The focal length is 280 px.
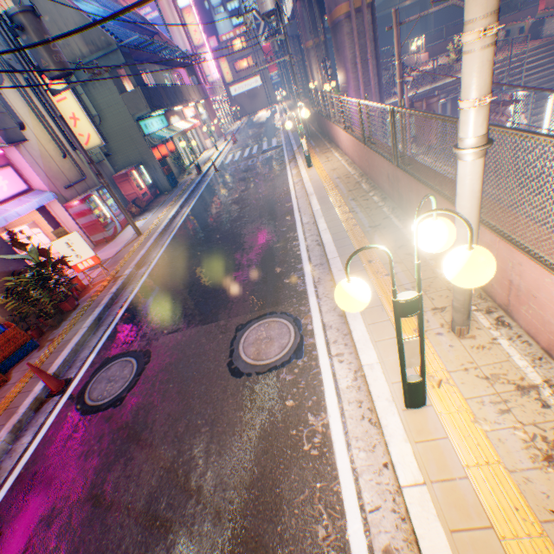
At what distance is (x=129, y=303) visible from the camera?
25.6 ft

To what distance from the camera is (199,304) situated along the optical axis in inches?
261

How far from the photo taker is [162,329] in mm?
6289

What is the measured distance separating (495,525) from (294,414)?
2141 mm

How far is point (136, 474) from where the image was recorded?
377 cm

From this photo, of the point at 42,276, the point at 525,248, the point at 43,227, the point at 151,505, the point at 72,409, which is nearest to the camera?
the point at 525,248

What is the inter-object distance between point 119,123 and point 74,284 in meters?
12.1

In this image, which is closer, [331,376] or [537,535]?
[537,535]

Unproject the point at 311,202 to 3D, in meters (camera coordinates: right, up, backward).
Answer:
(1.09, 2.35, -8.80)

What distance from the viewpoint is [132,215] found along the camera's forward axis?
595 inches

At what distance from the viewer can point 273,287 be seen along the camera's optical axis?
244 inches

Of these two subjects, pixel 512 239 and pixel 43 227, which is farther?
pixel 43 227

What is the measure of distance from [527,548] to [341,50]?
18.1m

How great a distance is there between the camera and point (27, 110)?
11.3 meters

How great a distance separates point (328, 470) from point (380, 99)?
1800 cm

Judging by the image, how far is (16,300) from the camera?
7.13 m

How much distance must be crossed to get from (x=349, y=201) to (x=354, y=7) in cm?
1118

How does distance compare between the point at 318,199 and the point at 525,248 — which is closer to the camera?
the point at 525,248

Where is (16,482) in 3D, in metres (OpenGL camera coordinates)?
(-4.04, -3.18, -4.29)

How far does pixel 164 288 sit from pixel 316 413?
5796mm

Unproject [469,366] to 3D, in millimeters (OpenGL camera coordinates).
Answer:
(2284, -1063, -3285)

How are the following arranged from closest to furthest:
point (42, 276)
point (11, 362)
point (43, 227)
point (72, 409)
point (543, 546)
point (543, 546)
point (72, 409)
point (11, 362)
point (42, 276)
point (43, 227)

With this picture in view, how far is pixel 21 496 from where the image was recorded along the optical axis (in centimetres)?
407
